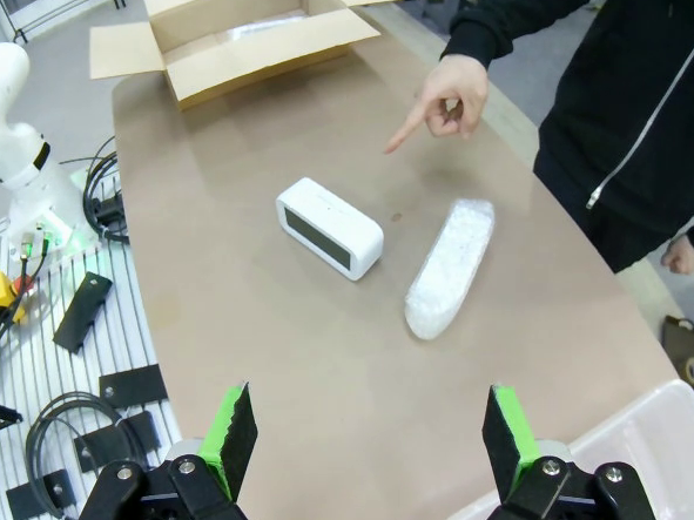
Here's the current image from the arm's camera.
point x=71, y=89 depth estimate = 2.309 m
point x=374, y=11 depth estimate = 2.537 m
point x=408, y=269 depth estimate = 0.532 m
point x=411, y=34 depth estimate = 2.357 m
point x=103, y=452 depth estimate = 0.527 m
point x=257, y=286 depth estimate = 0.522 m
